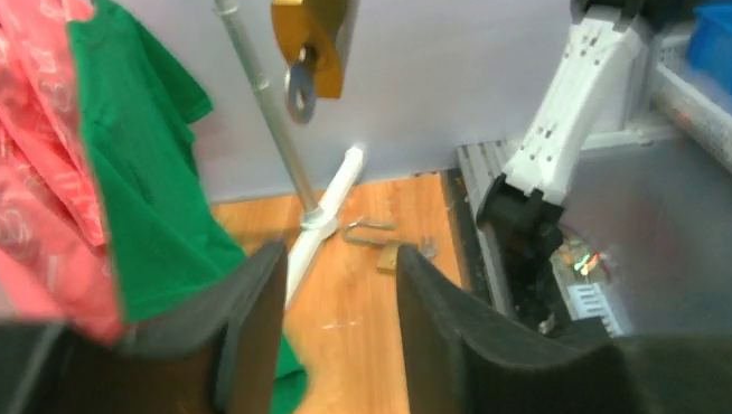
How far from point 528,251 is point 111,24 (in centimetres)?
54.3

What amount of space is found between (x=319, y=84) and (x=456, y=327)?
0.294ft

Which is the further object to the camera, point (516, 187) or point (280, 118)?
point (280, 118)

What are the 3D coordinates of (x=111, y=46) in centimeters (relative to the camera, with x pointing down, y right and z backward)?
(-17.3, -27.4, -49.9)

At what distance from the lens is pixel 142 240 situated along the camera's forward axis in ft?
1.241

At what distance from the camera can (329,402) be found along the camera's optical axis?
553 millimetres

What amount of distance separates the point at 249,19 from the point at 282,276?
0.694m

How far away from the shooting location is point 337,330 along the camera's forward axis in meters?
0.626

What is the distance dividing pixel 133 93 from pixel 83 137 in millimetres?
213

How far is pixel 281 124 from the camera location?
0.650 metres

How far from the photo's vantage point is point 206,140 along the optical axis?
86.8 cm

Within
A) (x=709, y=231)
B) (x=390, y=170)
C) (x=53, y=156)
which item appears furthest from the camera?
(x=390, y=170)

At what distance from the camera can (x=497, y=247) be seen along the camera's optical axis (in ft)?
2.240

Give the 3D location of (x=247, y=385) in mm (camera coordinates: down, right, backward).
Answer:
(31, -21, -85)

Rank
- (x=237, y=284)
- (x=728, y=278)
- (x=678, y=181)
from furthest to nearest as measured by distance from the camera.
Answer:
(x=678, y=181)
(x=728, y=278)
(x=237, y=284)

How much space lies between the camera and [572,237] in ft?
2.212

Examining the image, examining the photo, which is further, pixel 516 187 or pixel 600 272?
pixel 600 272

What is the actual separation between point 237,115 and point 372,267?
368mm

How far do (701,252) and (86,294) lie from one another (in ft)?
2.291

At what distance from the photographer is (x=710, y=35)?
75.8 centimetres

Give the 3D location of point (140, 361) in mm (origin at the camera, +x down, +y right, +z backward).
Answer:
(14, -20, -43)

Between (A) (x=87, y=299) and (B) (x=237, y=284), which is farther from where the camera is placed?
(A) (x=87, y=299)

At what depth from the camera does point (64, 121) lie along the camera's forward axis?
41.6cm
